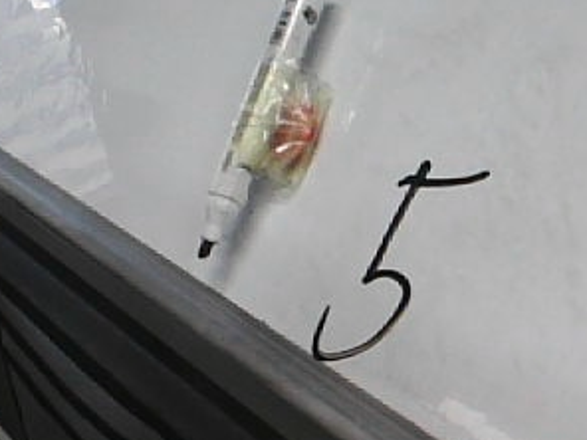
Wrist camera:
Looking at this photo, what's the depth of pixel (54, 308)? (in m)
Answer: About 0.665 m
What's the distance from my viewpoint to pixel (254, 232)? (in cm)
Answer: About 40.1 cm
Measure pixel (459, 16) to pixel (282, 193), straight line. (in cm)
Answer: About 9.8 cm
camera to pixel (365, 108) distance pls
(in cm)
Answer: About 38.6 cm
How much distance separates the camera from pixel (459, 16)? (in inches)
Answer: About 14.6 in
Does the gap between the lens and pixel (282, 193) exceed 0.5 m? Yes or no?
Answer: No
